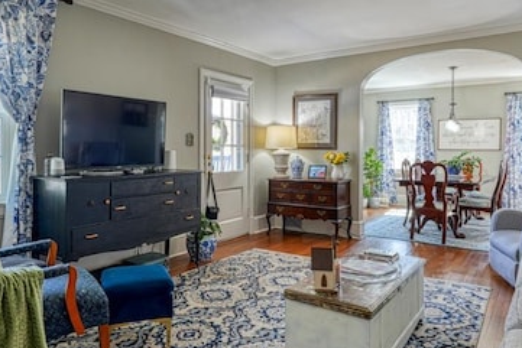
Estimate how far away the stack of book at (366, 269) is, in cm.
244.5
